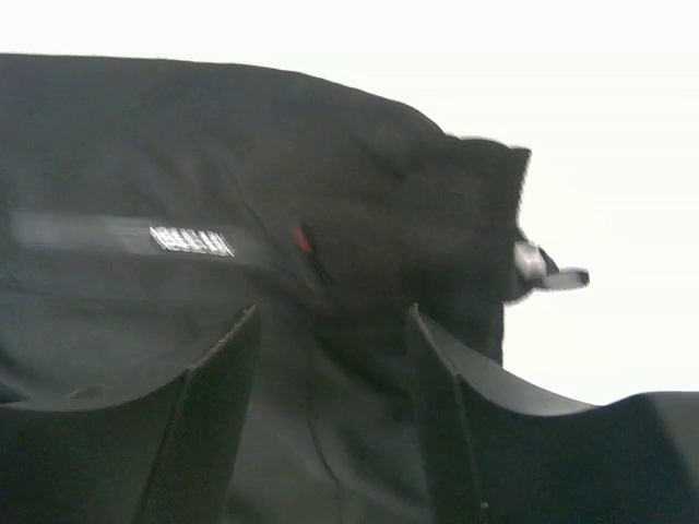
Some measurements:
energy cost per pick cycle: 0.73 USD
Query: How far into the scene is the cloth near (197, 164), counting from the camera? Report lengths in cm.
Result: 19.8 centimetres
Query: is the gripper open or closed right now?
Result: Open, jaws apart
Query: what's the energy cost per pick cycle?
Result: The energy cost is 0.73 USD per pick cycle.
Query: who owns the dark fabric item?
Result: Can't tell from a photo
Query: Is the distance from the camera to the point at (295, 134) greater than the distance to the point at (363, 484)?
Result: no
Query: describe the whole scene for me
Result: A large piece of dark, wrinkled fabric lies on a bright white surface, with a pale patterned mark and a small red spot on it. Something small and grey sticks out at its right edge. Two dark gripper fingers reach in from the bottom of the view.
